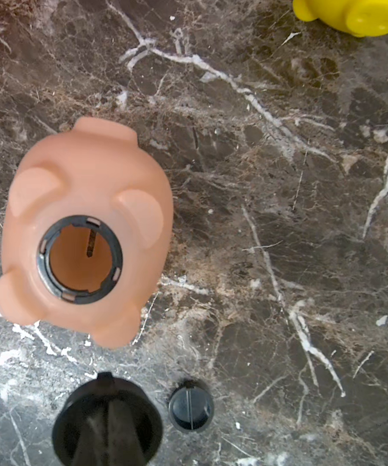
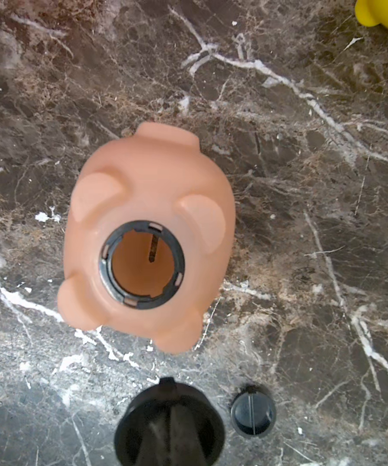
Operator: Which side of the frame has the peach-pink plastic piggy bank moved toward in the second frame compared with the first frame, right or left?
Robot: right
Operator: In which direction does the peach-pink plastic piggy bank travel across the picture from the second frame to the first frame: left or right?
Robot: left
